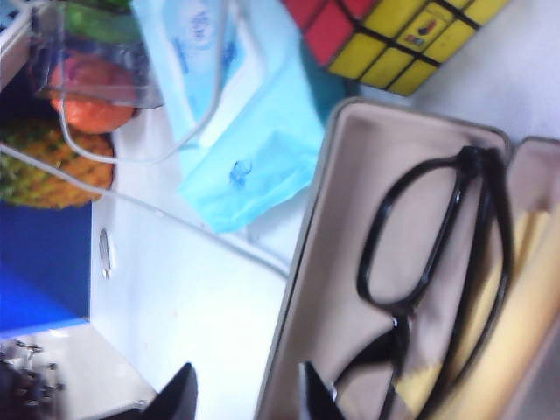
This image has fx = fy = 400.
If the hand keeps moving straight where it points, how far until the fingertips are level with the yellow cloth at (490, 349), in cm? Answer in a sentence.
Moving straight along its axis, the tool tip reaches the level of the yellow cloth at (490, 349) after 2.4cm.
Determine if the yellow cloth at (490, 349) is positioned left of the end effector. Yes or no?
No
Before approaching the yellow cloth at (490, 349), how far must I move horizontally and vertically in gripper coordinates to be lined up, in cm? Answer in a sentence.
To line the gripper up with the yellow cloth at (490, 349) in its own frame, it should move 7.3cm right and 2.2cm down.
